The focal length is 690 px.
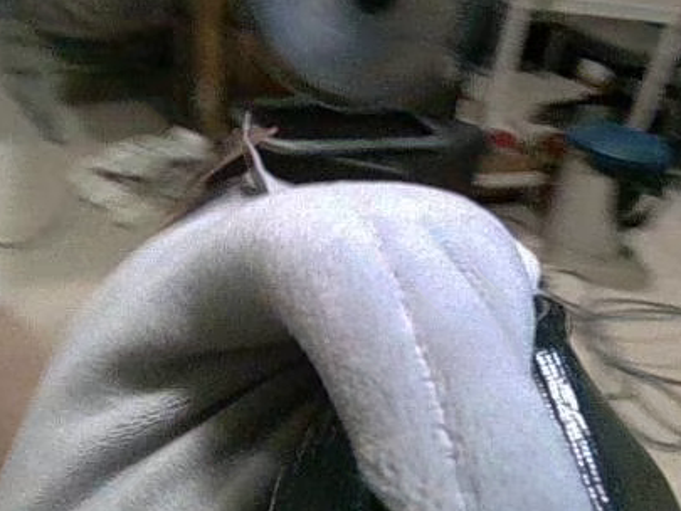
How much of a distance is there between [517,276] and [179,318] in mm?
45

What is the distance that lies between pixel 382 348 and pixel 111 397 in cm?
5.5

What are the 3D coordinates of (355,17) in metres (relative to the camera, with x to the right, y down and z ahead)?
(0.027, -0.409, 1.180)

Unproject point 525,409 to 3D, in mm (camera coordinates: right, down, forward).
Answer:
(16, 13, 59)

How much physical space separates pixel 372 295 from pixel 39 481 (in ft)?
0.219

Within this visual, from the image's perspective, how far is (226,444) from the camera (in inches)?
3.76

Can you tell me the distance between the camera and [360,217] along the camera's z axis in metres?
0.070

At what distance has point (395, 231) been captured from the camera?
69 mm

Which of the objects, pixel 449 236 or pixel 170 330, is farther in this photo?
pixel 170 330

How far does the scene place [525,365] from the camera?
0.064 m

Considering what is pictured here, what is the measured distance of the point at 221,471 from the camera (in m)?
0.094

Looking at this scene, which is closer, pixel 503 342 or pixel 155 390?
pixel 503 342

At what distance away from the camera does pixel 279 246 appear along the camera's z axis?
0.233 feet

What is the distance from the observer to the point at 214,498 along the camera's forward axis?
93 mm

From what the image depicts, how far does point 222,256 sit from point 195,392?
25 mm

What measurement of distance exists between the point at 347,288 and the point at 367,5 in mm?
1192

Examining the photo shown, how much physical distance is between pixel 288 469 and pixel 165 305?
0.031 m

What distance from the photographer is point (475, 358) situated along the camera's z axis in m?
0.060

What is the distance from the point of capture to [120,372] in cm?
10.0

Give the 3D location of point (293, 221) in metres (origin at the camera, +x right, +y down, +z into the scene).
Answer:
(-0.005, -0.004, 0.073)

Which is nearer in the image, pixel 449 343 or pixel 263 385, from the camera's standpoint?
pixel 449 343
